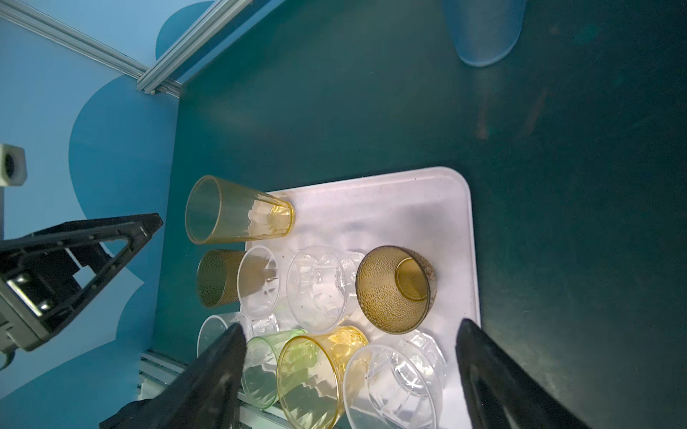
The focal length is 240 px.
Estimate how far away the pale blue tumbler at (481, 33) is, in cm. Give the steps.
True span: about 7.1 cm
Edges: (450, 33), (519, 33)
Apparent span = 519 - 450 = 69 px
Depth = focal length * true span / apparent span = 240 * 7.1 / 69 = 24.7 cm
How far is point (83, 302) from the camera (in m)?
0.178
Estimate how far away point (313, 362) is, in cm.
30.3
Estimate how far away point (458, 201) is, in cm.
27.8
